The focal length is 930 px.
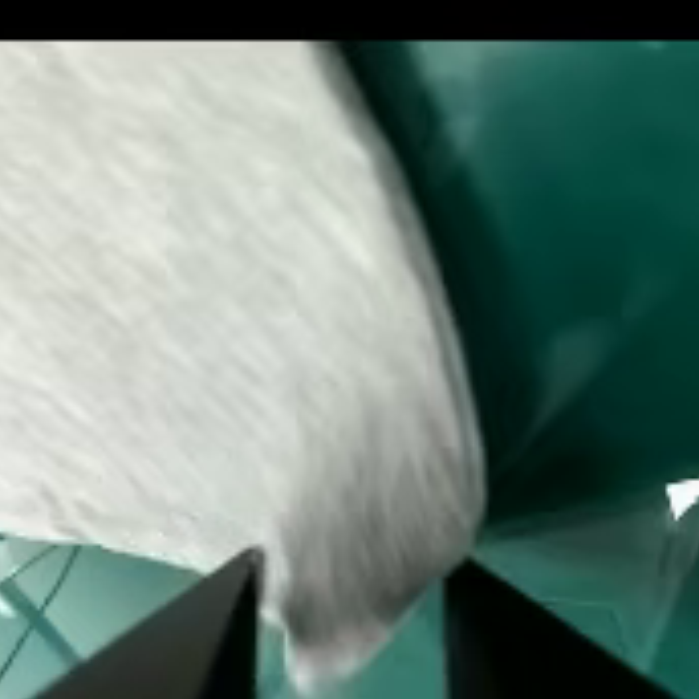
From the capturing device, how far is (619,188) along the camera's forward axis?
0.118 metres

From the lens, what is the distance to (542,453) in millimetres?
150

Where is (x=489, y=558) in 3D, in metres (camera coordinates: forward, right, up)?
(0.170, 0.026, -0.038)

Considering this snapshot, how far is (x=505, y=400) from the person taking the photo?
0.147 m

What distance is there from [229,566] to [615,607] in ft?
0.227

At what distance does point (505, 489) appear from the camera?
0.158 m

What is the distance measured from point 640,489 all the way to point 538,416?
0.020 metres

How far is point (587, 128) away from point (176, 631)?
8.4 cm

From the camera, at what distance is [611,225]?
0.398ft

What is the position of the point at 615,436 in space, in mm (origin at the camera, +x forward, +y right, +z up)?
(142, 40, -13)

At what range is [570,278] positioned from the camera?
0.128m

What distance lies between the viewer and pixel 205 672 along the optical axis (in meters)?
0.119

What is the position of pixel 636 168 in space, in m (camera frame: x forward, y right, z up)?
(0.116, 0.034, 0.021)

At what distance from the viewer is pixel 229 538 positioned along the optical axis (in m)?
0.183

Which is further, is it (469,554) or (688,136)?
(469,554)

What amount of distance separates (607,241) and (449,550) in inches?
2.49

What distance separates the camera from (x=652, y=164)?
0.377 ft

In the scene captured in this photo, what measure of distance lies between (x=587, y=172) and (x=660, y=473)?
0.051 m

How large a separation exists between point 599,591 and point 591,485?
1.00 inches

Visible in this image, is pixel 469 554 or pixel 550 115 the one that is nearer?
pixel 550 115
